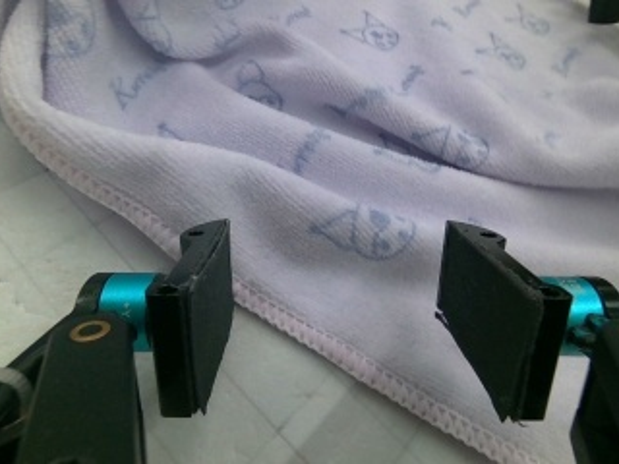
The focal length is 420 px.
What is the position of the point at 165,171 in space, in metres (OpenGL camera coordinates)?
(-0.034, 0.014, -0.098)

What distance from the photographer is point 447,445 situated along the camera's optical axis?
4.11 inches

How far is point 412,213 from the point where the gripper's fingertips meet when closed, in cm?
3.5

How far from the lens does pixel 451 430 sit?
10.6 centimetres

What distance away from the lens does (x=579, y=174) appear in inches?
6.57

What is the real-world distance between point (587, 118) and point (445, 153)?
9.1cm

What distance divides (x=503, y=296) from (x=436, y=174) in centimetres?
7.6

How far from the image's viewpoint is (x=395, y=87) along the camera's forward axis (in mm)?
173

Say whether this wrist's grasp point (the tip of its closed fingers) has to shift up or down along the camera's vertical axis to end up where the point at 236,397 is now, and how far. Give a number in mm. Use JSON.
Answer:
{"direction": "down", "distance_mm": 31}

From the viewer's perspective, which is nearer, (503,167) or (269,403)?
(269,403)

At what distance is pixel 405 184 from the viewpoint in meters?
0.137

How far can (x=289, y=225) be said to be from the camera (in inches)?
4.16

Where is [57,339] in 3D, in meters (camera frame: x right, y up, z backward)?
(-0.037, -0.016, -0.059)

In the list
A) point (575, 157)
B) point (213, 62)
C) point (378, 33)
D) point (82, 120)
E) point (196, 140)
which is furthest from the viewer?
point (378, 33)

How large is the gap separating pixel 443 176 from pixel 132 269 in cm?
10.3

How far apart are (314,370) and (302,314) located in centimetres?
1.9

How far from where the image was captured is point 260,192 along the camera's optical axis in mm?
106

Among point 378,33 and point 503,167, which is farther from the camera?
point 378,33

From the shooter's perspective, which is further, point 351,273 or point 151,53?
point 151,53

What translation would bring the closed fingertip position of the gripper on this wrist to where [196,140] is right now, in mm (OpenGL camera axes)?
(-38, 34, -5)

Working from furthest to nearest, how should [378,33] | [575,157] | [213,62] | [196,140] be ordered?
[378,33] → [575,157] → [213,62] → [196,140]

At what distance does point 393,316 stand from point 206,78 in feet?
0.309

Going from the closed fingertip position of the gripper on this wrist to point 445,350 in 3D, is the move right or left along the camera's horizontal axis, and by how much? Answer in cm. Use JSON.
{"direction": "right", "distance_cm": 2.6}

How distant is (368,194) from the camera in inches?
5.12

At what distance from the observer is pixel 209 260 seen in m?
0.074

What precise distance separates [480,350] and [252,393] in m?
0.052

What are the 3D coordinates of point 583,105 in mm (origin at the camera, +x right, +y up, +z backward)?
(132, 61, -205)
